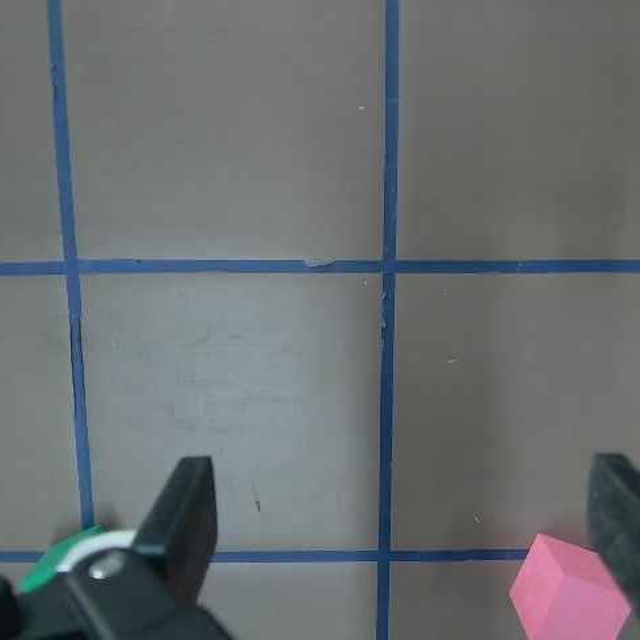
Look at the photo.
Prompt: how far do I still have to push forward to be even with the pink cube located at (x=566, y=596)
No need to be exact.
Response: 25 cm

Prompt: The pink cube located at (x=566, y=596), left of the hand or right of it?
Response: Right

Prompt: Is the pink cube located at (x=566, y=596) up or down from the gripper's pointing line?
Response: Down

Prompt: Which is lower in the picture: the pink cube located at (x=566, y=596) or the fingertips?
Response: The pink cube located at (x=566, y=596)

